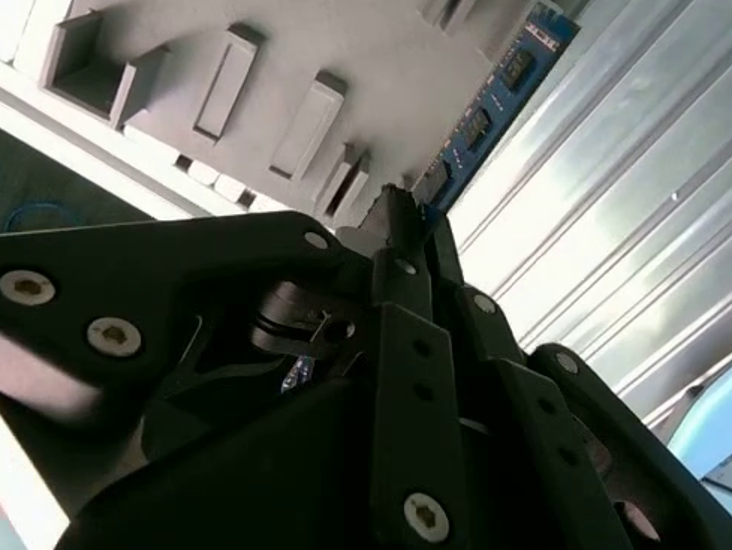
### Tell me the distance from the viewpoint to the point at 101,177. Roughly is fine. Tell me briefly.
Somewhere near 34 cm.

### The point at 108,81 vs the point at 446,251: is the first one farther from the camera?
Yep.

### How far is the point at 458,14 from me, looking through this camera? Roughly is fine. Tell me briefly.
Estimated at 26 cm.

### Depth to the point at 157,50, please. Roughly is fine. Tell me briefly.
It's 29 cm away.

### Could you tell me how far apart the point at 458,14 and the point at 101,177 really are? Roughly is fine. Tell me briefly.
Just about 22 cm.

### does the point at 599,66 sit further than 50 cm away from the lens
Nope.

### Need depth of the point at 126,496 from the camera. Roughly is fine. Tell me briefly.
Close to 6 cm.

